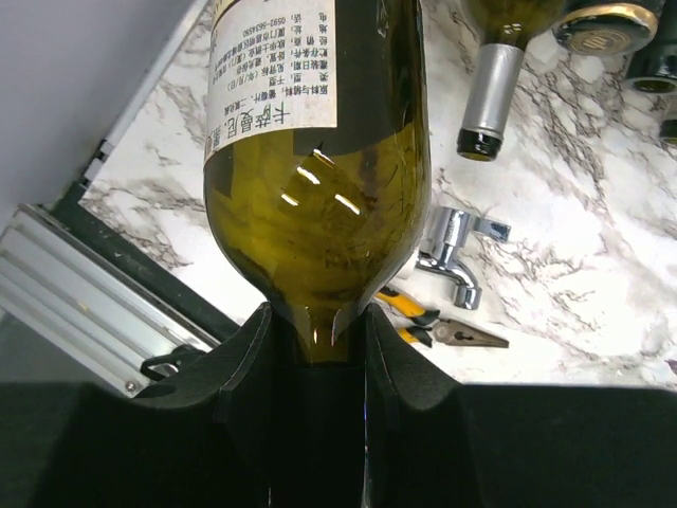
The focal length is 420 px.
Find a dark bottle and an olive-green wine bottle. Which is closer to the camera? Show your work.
Dark bottle: at (652, 69), depth ≈ 29.4 cm
Olive-green wine bottle: at (318, 152), depth ≈ 10.7 cm
Comparison: 10.7 < 29.4
Closer: olive-green wine bottle
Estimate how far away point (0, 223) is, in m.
0.367
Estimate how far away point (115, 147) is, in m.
0.372
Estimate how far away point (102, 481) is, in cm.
3.0
